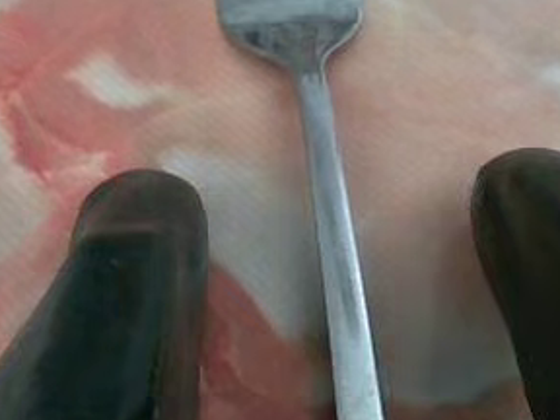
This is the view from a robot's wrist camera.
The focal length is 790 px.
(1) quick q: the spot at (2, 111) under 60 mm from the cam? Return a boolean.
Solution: False
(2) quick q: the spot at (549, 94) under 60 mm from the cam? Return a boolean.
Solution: False
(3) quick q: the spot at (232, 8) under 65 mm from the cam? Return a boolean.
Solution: False
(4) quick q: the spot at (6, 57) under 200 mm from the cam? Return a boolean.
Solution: True
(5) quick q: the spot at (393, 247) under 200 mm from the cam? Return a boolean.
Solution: True
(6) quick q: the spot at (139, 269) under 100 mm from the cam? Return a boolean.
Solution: True
